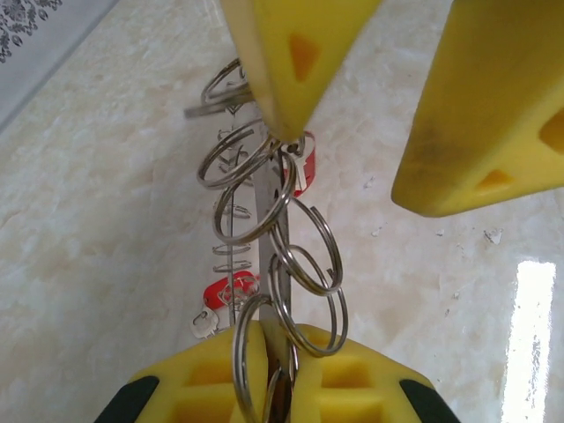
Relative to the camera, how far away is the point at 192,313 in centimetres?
30.6

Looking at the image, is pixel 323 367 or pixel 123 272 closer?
pixel 323 367

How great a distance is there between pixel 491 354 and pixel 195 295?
241 millimetres

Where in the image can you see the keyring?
(282, 256)

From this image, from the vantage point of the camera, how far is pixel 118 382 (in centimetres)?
28.9

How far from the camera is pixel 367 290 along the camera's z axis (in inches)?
11.38

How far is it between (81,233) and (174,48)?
294mm

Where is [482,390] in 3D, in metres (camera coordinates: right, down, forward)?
(0.146, 0.125, 0.243)

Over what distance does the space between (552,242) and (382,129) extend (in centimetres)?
18.0

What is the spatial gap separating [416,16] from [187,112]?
314 millimetres

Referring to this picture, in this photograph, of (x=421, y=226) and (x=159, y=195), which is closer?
(x=421, y=226)

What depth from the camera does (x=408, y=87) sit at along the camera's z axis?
1.257ft

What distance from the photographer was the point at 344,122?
0.376 meters

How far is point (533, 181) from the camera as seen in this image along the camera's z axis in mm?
63

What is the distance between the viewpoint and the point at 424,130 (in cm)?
7.7

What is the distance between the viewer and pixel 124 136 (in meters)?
0.425

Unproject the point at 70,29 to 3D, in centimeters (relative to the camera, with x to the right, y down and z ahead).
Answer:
(-33.2, -29.9, 55.5)
